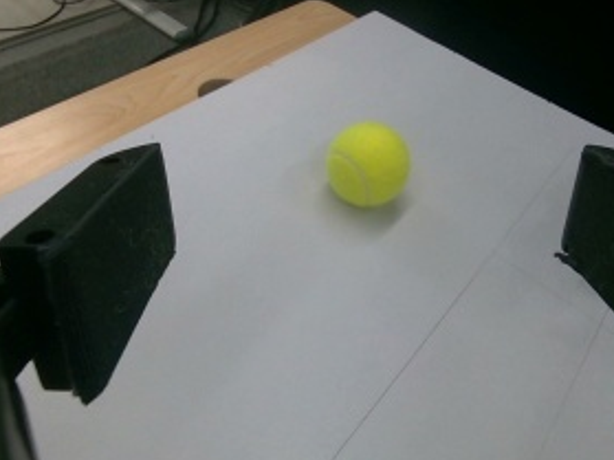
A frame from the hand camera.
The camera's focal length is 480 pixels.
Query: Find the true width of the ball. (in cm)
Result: 6.4
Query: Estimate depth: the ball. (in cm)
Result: 35.3
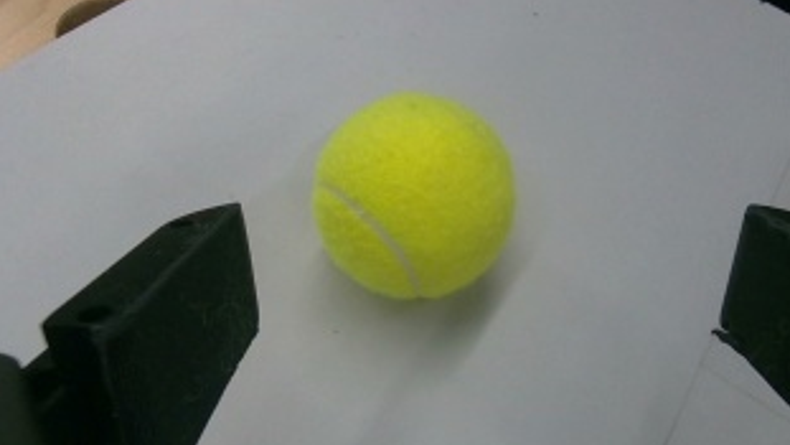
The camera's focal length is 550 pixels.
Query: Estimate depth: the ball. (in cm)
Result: 15.4
